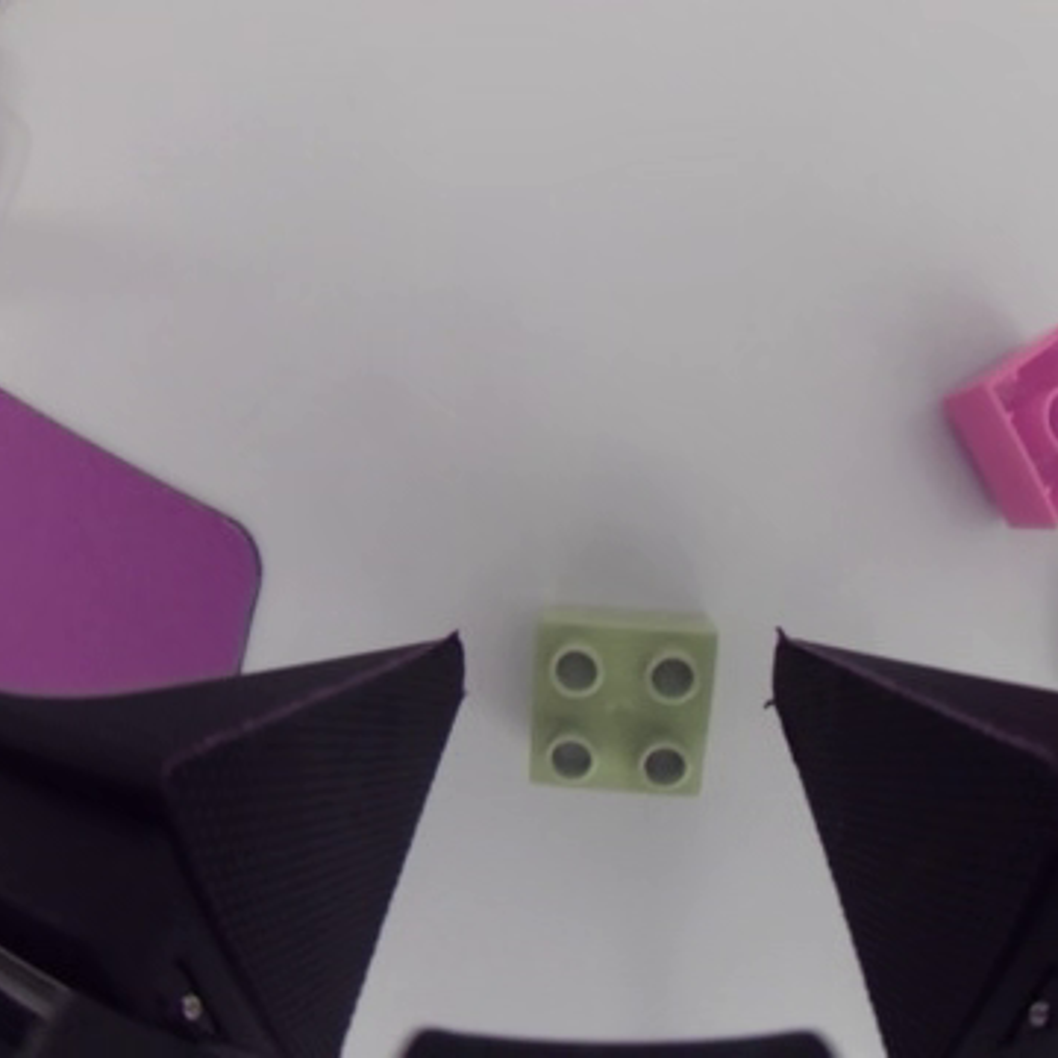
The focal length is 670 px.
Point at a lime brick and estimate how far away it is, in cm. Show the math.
Pixel: (624, 700)
Endpoints: (537, 693), (713, 707)
Apparent span = √((713 − 537)² + (707 − 693)²) = 177 px
True span ≈ 3.1 cm
Distance = focal length × true span ÷ apparent span = 670 × 3.1 ÷ 177 = 11.7 cm
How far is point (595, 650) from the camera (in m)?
0.111
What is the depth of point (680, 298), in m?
0.134
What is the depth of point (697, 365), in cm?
13.3
